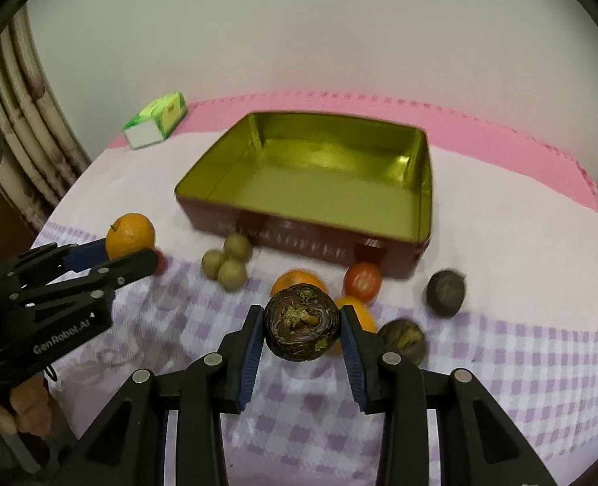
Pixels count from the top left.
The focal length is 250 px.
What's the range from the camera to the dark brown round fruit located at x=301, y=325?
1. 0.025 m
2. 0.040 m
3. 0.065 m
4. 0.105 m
4

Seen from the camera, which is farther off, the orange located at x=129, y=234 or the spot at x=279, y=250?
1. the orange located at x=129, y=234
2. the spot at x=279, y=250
2

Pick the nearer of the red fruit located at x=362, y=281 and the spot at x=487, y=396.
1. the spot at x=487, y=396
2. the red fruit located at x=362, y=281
1

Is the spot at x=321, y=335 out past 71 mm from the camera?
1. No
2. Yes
2

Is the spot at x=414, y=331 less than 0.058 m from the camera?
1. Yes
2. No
2

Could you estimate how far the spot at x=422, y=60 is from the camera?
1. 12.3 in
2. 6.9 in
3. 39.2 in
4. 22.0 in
1

